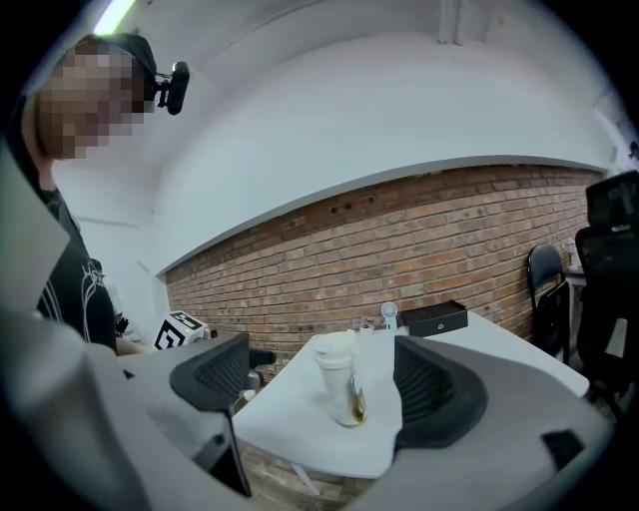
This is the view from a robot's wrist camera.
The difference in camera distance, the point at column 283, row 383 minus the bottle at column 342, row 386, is eighteen centimetres.
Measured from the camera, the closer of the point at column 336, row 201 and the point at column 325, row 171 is the point at column 325, row 171.
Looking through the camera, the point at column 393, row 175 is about fifty-seven centimetres away.
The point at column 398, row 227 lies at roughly sixty-four centimetres from the camera.
